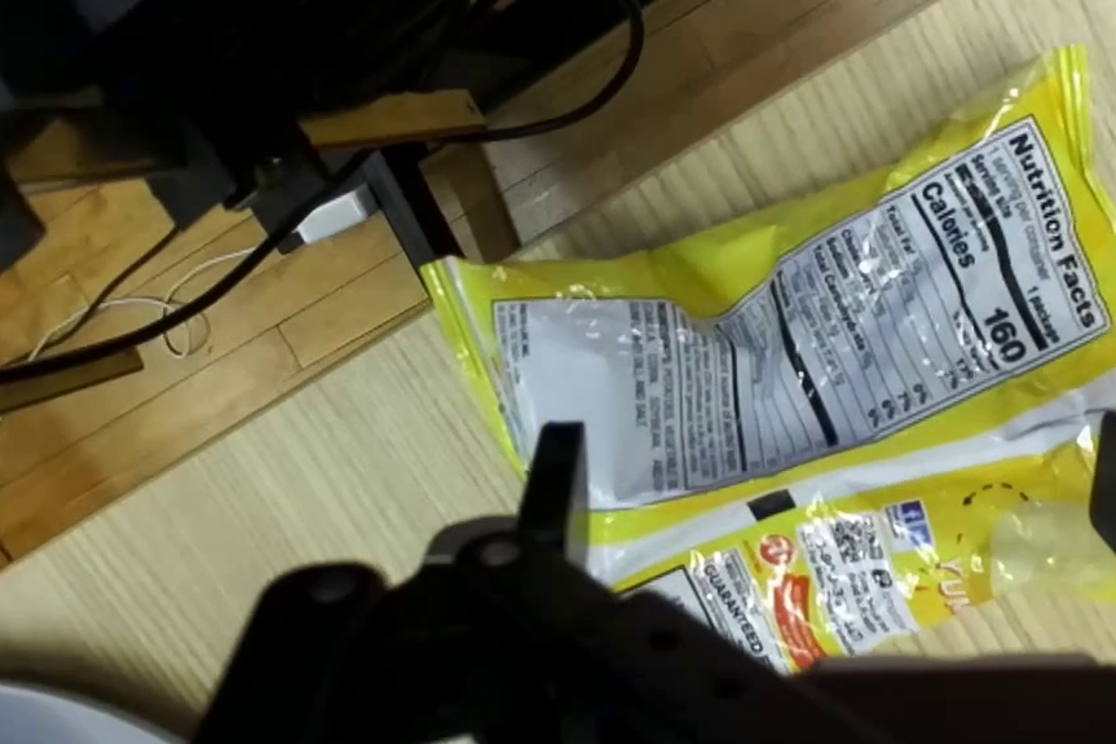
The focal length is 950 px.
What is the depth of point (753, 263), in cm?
21.8
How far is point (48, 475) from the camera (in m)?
1.155
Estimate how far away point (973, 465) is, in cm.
20.3
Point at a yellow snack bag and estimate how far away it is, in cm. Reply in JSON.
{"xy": [914, 318], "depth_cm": 20.2}
